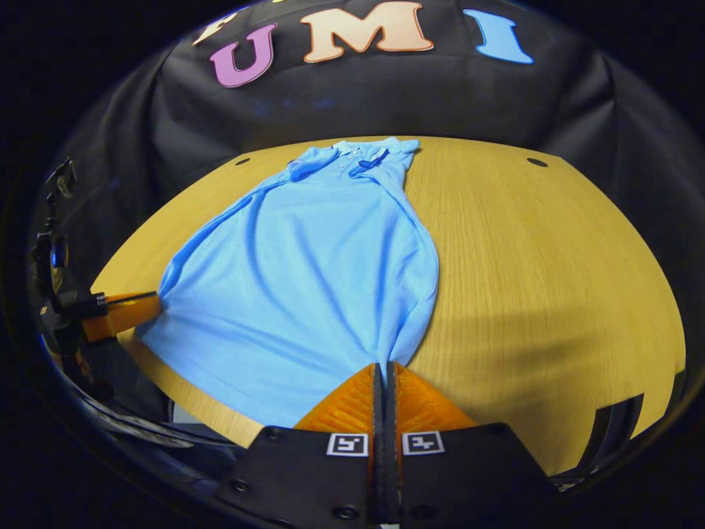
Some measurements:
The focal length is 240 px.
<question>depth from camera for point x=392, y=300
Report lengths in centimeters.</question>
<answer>approximately 18.6 centimeters</answer>
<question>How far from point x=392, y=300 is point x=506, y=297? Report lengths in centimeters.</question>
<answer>approximately 10.0 centimeters</answer>
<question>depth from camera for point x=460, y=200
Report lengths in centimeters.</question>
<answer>approximately 27.7 centimeters</answer>
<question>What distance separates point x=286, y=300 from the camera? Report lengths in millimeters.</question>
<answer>approximately 207 millimeters</answer>
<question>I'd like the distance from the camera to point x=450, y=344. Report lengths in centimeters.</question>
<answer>approximately 15.1 centimeters</answer>
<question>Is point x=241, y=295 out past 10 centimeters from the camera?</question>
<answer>yes</answer>
